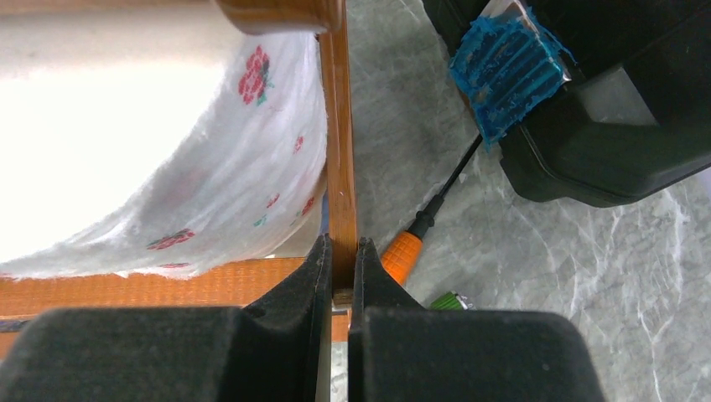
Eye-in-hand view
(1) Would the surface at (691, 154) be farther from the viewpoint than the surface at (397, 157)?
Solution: no
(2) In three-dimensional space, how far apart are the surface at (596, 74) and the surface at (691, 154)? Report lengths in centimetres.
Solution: 5.6 cm
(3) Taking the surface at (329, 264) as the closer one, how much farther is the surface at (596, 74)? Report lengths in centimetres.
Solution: 6.0 cm
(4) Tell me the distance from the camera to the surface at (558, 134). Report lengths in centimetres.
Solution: 19.6 cm
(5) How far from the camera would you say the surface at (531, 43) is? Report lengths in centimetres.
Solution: 18.8 cm
